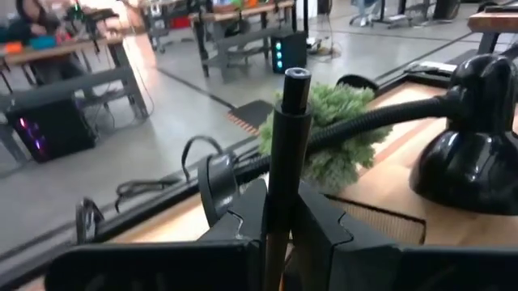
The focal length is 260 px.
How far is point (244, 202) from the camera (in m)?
0.08
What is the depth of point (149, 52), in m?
5.34
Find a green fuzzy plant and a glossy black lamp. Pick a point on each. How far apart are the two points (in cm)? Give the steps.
Green fuzzy plant: at (338, 102), depth ≈ 29.4 cm
Glossy black lamp: at (464, 170), depth ≈ 27.7 cm
Offset in the image plane ≈ 15.1 cm
Depth offset = 29.4 − 27.7 = 1.7 cm
Straight-line distance = √(offset in the image plane² + depth offset²) = √(15.1² + 1.7²) = 15.2 cm
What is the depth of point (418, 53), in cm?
340.6
